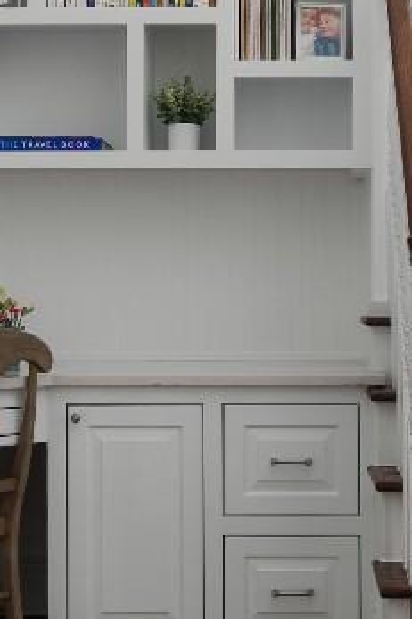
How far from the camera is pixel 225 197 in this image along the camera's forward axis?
3939 millimetres

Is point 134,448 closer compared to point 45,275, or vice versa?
point 134,448

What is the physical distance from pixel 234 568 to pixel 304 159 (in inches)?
46.0

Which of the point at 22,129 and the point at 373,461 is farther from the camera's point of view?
the point at 22,129

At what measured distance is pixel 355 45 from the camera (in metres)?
3.57

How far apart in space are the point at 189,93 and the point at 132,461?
111cm

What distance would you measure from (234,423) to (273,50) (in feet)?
3.66

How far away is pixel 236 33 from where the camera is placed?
362 centimetres

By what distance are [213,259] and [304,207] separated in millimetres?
336

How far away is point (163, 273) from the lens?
398 cm

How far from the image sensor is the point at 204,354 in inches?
156

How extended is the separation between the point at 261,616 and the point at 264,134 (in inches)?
59.1

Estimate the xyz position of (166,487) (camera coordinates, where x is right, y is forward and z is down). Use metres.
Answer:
(-0.10, 3.38, 0.48)

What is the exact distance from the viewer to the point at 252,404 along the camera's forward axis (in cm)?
336

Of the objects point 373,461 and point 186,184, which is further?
point 186,184

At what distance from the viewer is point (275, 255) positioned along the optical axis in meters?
3.95

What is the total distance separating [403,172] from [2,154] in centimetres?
145

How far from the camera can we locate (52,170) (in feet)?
12.7

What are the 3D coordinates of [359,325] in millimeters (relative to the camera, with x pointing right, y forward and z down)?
(490, 3930, 51)

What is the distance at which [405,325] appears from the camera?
2.63m

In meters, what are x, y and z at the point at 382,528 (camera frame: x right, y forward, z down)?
(0.43, 3.02, 0.53)
